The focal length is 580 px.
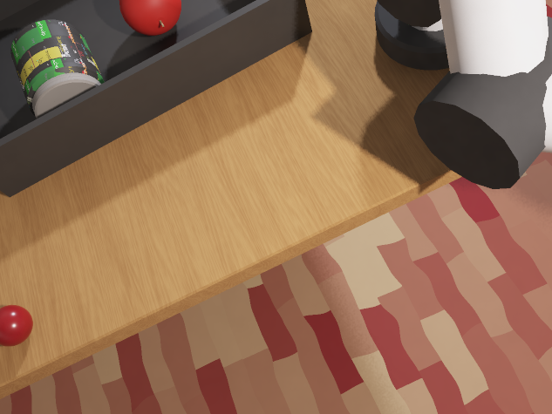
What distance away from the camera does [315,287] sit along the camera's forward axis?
1268mm

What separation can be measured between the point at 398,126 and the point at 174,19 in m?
0.305

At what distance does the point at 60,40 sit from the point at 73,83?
65 millimetres

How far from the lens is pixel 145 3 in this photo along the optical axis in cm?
66.7

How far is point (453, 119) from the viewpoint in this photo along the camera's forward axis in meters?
0.432

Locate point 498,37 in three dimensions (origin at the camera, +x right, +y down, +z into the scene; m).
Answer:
(0.156, -0.119, 0.404)

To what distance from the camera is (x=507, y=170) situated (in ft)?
1.416

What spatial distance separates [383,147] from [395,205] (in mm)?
60

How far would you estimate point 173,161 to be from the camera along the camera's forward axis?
641mm

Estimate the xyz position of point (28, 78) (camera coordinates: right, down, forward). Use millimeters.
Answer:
(-269, -140, 629)

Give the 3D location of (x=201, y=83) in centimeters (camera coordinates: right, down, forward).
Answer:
(-8.6, -14.2, 66.3)

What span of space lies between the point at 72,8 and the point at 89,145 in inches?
9.66

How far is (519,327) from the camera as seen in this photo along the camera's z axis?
1.141 m

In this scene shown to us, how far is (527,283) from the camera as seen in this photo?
117.4 centimetres

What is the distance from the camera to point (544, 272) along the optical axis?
1.176 meters

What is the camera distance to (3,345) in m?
0.561
